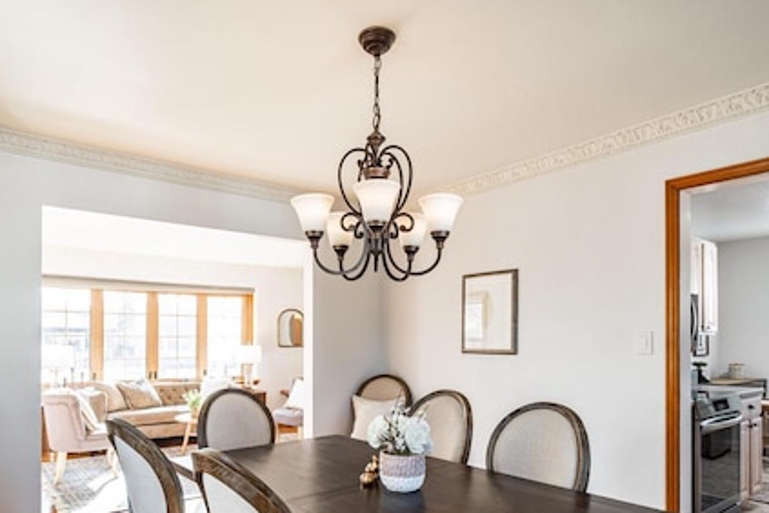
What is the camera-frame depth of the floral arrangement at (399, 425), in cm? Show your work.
Edge pixels: (367, 430), (431, 430)
True size parallel to the image plane ≈ 22.6 cm
Apparent size = 431 − 367 = 64 px
Focal length ≈ 560 px
Depth = focal length × true size / apparent size = 560 × 22.6 / 64 = 197.8 cm
